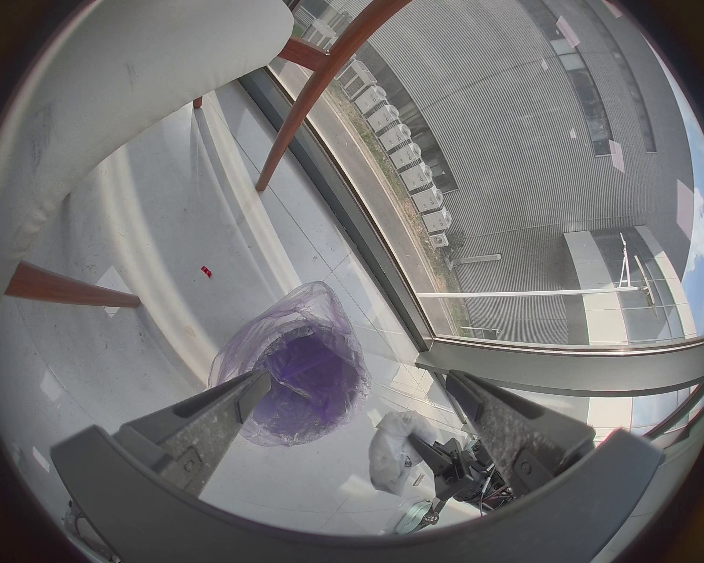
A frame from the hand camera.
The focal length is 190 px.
I'd like the distance from the camera to the surface at x=219, y=312. Tell me briefly. 0.407 meters from the camera.
Order the surface at x=353, y=400 and the surface at x=423, y=240 by distance to the camera: which is closest? Tell me briefly. Closer: the surface at x=353, y=400
How far is the surface at x=353, y=400 away from the surface at x=423, y=240? Tell me briefly. Roughly 0.542 meters.
